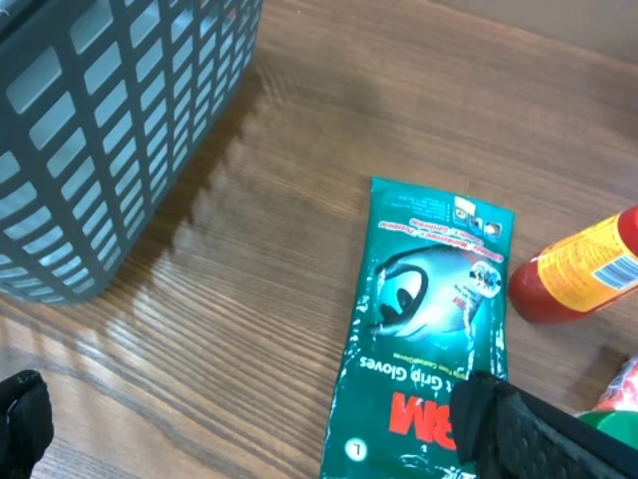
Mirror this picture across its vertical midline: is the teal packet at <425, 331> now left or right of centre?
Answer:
left
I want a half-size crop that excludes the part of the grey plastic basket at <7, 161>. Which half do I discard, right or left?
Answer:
left
